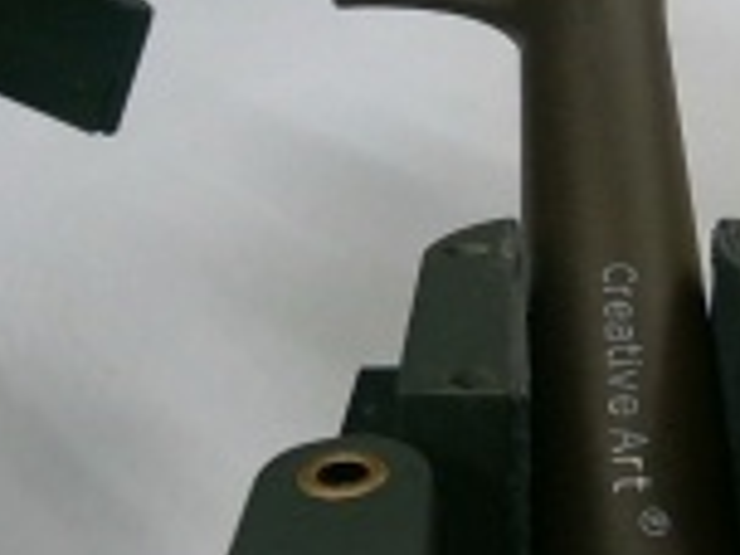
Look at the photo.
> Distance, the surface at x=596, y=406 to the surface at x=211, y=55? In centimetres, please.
I'd say 31.4 cm.
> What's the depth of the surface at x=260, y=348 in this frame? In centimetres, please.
26.7 cm from the camera.
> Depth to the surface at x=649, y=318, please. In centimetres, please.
About 9.3 cm.
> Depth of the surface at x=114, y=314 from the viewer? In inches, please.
It's roughly 11.5 in from the lens.
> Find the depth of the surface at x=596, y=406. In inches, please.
Maybe 3.5 in.
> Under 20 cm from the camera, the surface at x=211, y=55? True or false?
false
